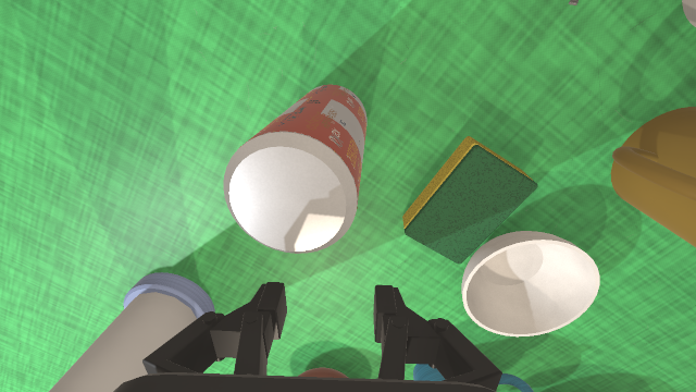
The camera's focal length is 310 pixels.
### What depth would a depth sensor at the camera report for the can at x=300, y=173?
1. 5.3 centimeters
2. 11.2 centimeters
2. 11.2 centimeters

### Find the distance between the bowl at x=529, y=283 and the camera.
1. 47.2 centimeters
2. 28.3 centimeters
2. 28.3 centimeters

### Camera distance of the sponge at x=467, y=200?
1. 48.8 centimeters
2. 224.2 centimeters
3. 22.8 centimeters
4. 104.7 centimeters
3. 22.8 centimeters

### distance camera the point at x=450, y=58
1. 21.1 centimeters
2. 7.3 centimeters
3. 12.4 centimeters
1. 21.1 centimeters

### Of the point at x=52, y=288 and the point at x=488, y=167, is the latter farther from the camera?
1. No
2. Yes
1. No

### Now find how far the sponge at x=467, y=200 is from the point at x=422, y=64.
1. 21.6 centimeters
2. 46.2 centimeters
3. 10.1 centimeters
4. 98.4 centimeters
3. 10.1 centimeters

